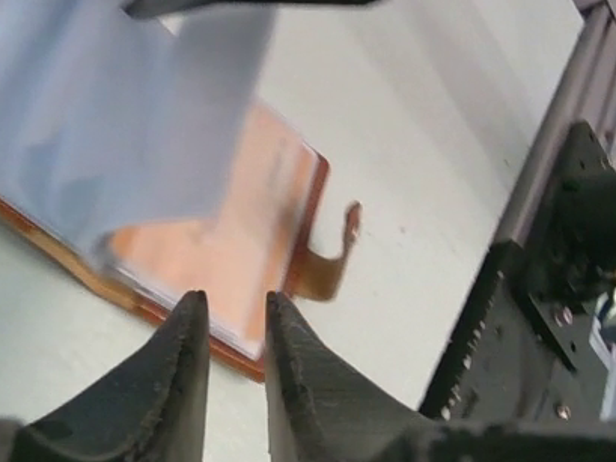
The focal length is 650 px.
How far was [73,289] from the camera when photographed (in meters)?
0.191

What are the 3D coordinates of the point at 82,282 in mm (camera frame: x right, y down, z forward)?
(-70, 16, 194)

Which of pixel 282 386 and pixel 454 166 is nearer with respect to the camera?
pixel 282 386

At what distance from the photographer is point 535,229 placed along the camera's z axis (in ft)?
1.330

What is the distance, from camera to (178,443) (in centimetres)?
7.5

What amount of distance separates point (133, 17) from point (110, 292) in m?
0.092

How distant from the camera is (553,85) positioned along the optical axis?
508 millimetres

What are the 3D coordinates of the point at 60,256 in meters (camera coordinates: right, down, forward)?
(-0.072, 0.007, 0.183)

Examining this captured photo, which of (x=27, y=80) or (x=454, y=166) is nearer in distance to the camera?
(x=27, y=80)

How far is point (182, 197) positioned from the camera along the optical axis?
0.215 metres

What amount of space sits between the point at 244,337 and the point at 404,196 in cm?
13.7

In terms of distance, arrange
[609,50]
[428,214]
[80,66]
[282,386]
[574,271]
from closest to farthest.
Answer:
[282,386] < [80,66] < [428,214] < [574,271] < [609,50]

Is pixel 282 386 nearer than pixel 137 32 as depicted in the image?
Yes

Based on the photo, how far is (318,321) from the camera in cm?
26.3

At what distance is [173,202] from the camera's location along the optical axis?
0.700 ft

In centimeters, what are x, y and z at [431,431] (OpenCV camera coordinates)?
(0.6, 1.0, 3.5)

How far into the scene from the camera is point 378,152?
1.058 feet

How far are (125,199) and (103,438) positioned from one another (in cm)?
14.6

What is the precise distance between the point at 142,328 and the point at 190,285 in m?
0.021

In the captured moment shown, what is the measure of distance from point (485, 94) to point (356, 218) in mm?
179

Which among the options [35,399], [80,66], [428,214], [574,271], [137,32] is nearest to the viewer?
[35,399]

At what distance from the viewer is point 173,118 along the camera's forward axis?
227mm

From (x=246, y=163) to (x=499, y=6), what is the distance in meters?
0.306
